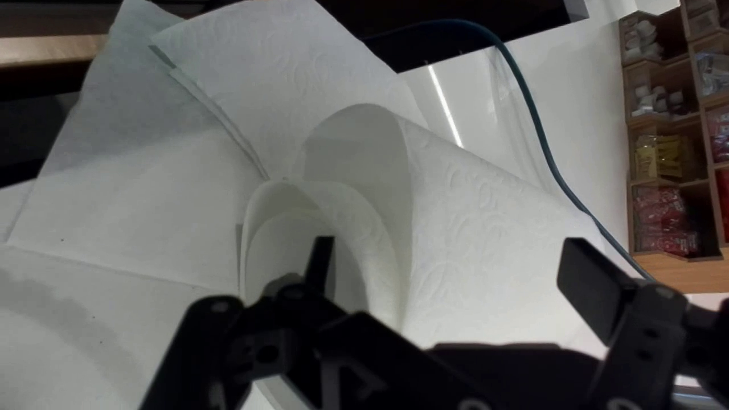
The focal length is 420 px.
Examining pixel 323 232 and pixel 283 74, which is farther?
pixel 283 74

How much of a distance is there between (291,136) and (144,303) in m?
0.14

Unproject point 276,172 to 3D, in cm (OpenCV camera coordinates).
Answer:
(-5.8, -2.2, 27.0)

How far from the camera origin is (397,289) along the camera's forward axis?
0.575 ft

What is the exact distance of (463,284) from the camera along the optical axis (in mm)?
197

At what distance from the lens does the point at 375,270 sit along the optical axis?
0.564ft

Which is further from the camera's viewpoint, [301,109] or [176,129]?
[301,109]

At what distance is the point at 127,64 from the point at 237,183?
8.4 cm

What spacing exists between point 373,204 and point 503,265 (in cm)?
8.4

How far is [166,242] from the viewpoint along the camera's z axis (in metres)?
0.22

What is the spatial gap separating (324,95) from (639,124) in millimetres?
848

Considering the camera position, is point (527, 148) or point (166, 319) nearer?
point (166, 319)

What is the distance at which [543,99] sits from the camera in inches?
24.05

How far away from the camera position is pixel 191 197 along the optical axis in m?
0.23

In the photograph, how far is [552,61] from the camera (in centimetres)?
66.5

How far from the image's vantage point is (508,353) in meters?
0.09

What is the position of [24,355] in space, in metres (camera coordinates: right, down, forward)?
(-0.140, 0.061, 0.171)

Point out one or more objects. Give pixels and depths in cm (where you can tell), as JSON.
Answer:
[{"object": "cable", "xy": [538, 119]}, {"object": "roll", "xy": [490, 228], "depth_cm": 22.3}]
